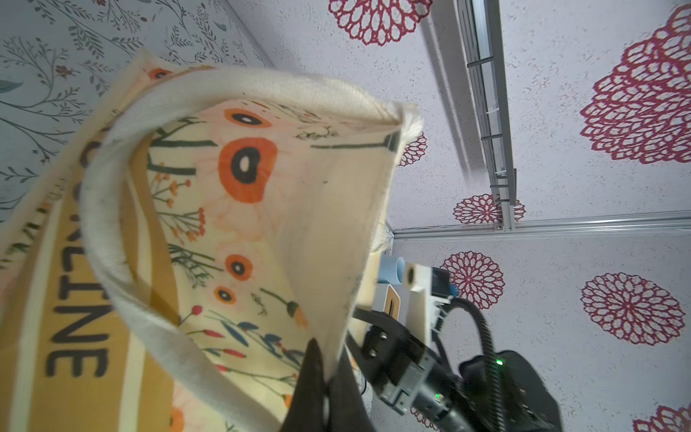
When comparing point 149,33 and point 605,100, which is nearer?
point 149,33

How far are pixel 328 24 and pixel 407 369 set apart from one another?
561mm

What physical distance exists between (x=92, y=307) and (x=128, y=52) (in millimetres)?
358

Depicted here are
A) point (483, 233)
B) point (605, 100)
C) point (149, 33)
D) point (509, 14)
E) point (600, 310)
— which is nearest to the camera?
point (149, 33)

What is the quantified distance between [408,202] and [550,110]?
467 millimetres

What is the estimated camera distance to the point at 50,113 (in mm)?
276

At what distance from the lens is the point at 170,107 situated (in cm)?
11.6

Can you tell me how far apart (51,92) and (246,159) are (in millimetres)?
344

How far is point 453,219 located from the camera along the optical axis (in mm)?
926

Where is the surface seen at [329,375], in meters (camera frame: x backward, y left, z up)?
(-0.073, 0.000, -0.046)

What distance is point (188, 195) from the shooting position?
122 millimetres

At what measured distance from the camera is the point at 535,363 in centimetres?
66.1

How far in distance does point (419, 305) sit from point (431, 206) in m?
0.709

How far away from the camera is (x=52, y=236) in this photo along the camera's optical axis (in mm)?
151

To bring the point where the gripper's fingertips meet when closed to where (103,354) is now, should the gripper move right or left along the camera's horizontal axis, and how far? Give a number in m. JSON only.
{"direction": "left", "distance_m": 0.129}

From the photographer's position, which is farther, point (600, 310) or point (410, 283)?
point (600, 310)

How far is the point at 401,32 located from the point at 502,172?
34.7 cm

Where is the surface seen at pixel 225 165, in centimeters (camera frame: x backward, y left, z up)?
(-11.6, 4.9, 2.2)

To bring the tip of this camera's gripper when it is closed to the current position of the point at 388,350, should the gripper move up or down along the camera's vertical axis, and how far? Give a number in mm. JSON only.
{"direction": "down", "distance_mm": 78}

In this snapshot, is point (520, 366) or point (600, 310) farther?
point (600, 310)

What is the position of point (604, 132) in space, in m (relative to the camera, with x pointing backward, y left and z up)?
(-0.510, -0.583, 0.161)

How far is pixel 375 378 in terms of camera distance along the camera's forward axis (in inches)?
9.47

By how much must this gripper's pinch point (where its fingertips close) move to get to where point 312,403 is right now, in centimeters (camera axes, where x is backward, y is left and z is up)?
(3.2, 0.4, 0.3)

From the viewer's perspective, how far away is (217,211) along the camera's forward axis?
0.117m

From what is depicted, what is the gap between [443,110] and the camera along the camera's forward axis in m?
0.570

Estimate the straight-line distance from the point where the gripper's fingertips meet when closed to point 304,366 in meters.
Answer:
0.021

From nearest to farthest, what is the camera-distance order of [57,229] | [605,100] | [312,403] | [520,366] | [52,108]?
[312,403], [57,229], [520,366], [52,108], [605,100]
